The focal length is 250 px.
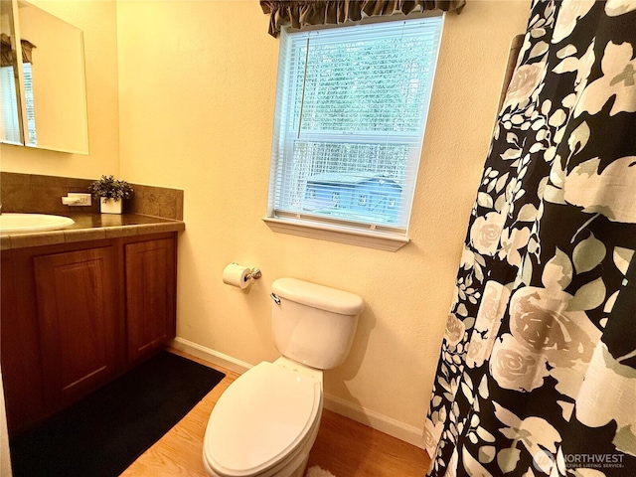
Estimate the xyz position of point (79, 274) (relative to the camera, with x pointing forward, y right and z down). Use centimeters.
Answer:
(112, -107, 16)

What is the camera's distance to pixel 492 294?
68 cm

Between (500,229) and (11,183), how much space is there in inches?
86.2

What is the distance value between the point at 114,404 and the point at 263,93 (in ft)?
5.75

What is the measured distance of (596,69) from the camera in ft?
1.37

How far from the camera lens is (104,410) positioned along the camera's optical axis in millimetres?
1232

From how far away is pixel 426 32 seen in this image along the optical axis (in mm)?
1047

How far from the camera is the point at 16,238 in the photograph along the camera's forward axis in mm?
880

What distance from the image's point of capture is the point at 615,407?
0.34m

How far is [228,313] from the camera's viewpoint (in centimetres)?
154

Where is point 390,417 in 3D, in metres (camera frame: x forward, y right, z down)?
(1.28, 0.37, 0.92)

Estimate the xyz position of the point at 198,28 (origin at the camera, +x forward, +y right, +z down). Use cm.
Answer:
(133, -64, -113)

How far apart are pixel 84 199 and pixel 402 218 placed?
1860 millimetres

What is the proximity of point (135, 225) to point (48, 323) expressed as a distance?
52 centimetres

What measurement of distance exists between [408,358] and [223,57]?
1.79 meters

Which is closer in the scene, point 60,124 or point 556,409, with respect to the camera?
point 556,409

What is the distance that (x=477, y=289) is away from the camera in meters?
0.87

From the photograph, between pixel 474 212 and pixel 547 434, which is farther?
pixel 474 212

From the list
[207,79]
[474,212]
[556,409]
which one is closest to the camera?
[556,409]

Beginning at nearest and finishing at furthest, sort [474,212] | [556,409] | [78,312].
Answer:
[556,409] < [474,212] < [78,312]

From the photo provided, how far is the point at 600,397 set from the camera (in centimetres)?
35

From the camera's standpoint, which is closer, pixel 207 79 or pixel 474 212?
pixel 474 212

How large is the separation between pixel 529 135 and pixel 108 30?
223cm
